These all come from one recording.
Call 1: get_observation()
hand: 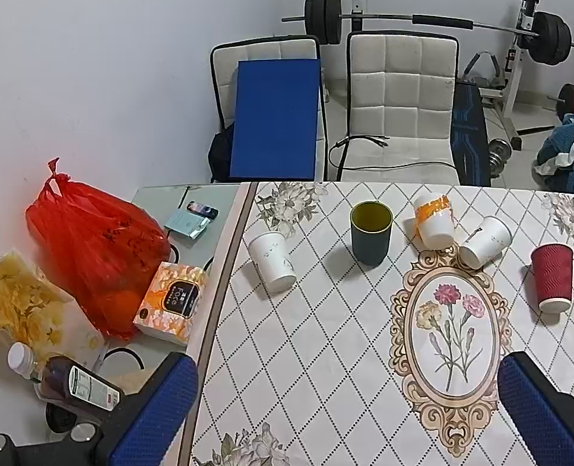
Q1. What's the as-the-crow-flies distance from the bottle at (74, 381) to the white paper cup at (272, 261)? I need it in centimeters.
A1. 38.2cm

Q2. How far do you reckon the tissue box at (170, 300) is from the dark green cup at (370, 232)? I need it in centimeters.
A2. 36.0cm

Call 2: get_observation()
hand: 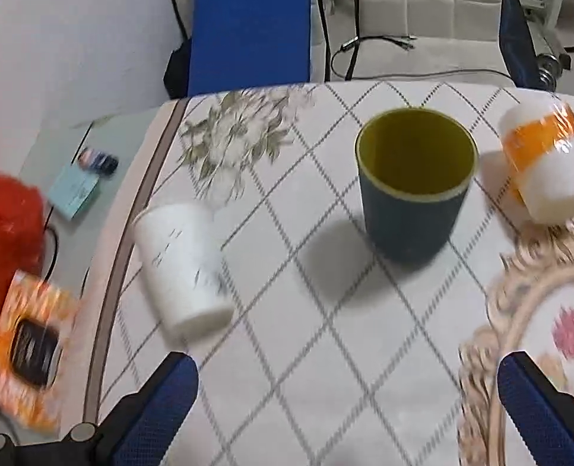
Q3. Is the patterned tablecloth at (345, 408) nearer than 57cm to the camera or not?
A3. yes

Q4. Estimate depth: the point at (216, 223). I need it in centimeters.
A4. 32.9cm

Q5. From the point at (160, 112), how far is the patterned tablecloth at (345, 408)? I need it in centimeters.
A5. 40.0cm

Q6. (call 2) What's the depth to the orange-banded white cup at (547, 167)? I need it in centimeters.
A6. 21.5cm

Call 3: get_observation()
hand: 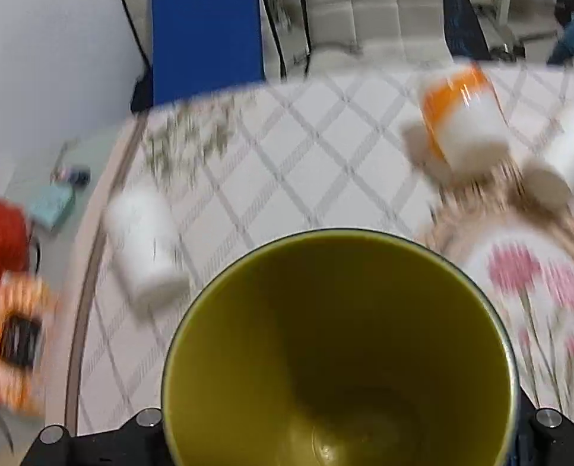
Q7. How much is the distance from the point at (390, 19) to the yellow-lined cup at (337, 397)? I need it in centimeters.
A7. 104.4cm

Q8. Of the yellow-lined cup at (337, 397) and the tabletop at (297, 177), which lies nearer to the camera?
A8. the yellow-lined cup

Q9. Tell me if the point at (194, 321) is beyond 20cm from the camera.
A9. no

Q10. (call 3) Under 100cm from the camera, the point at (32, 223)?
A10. yes

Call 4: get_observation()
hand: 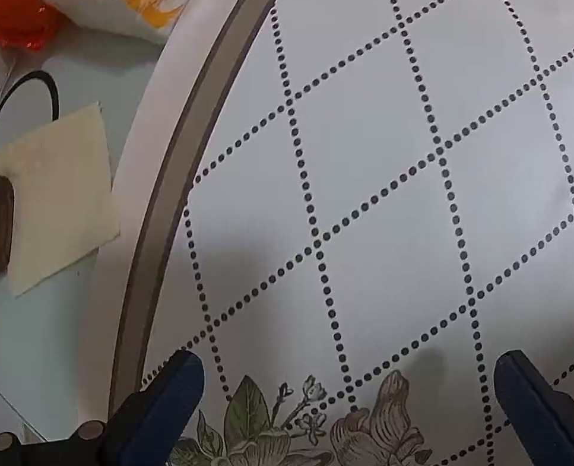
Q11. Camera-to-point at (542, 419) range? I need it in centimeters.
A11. 6.6cm

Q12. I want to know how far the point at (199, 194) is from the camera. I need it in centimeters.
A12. 16.2cm

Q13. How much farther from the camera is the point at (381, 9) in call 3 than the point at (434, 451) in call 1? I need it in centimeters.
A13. 43.6cm

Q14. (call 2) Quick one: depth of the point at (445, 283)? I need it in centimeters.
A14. 25.4cm

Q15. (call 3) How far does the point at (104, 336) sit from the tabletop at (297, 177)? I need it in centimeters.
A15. 24.8cm

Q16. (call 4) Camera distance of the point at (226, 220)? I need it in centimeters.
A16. 15.8cm

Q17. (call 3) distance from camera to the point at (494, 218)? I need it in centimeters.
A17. 28.0cm

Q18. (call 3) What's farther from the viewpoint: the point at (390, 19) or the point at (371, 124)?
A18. the point at (390, 19)

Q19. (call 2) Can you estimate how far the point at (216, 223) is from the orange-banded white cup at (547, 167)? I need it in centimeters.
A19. 28.0cm

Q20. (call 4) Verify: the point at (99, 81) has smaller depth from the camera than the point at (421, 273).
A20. no

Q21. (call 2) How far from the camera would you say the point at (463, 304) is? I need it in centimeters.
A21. 24.3cm

